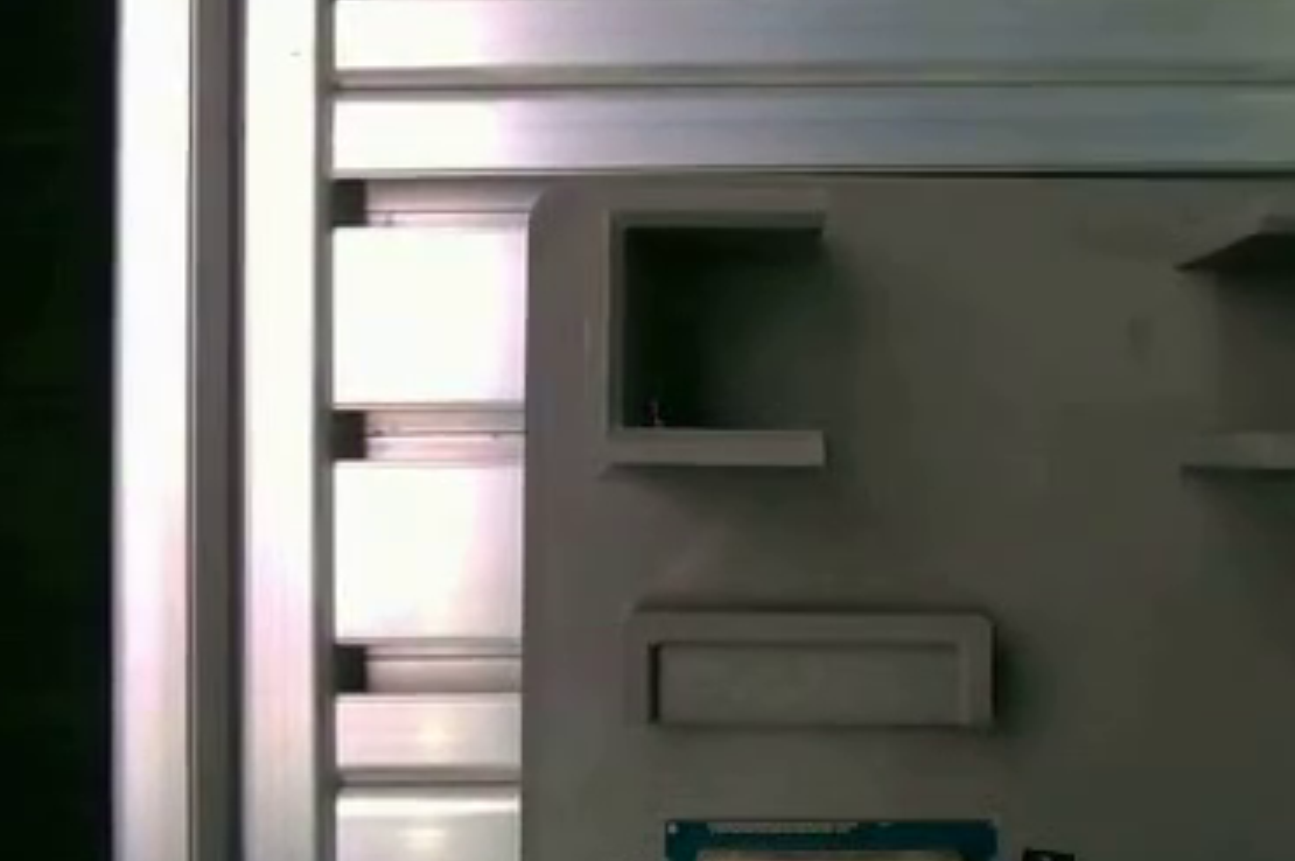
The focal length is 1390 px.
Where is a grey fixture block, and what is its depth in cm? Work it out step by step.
Pixel: (701, 670)
Endpoints: (631, 670), (992, 670)
Size in the image = 992 - 631 = 361 px
Real size ≈ 5.7 cm
Distance from the camera = focal length × real size / size in the image = 1390 × 5.7 / 361 = 21.9 cm
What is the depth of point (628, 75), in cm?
24.1
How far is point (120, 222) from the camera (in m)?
0.24
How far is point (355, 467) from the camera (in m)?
0.24
